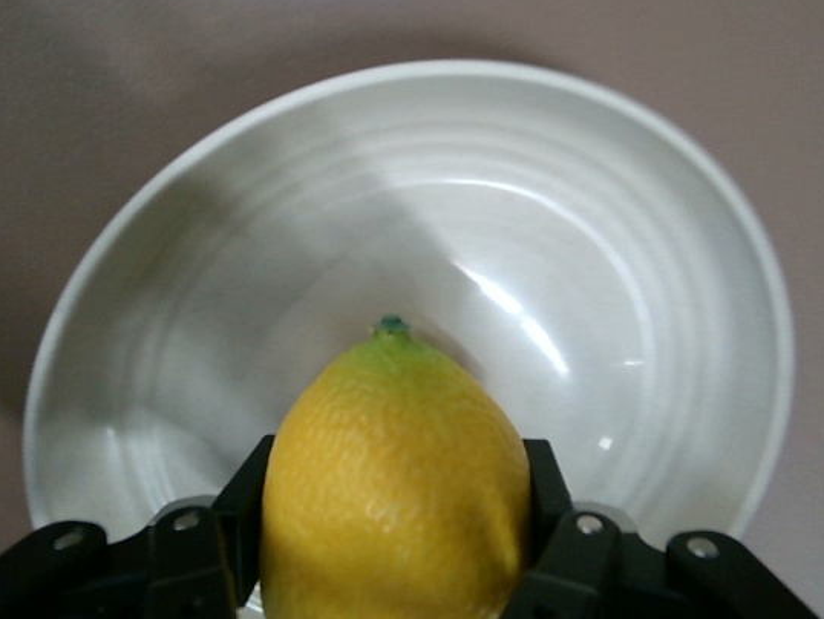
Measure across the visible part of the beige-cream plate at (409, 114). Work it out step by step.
Actual size ≈ 17.8 cm
Edges: (62, 297), (787, 305)
Apparent size = √((787 − 62)² + (305 − 297)²) = 725 px
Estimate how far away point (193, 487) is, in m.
0.154
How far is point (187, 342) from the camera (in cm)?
14.4
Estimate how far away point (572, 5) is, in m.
0.151
